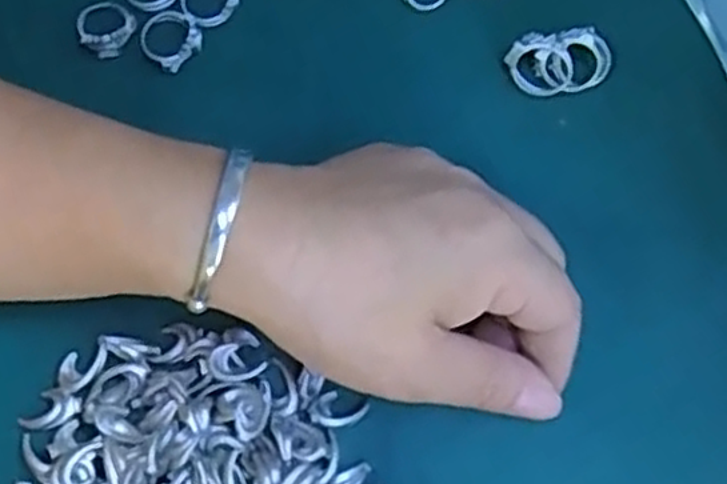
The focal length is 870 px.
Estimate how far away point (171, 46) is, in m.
0.325
